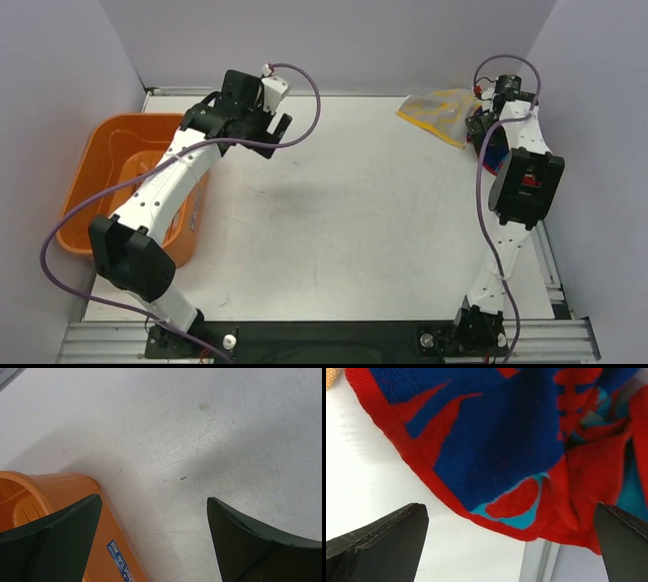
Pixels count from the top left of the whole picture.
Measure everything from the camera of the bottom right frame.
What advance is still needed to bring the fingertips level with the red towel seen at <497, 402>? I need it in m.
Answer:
0.054 m.
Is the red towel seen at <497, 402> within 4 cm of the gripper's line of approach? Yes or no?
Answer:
Yes.
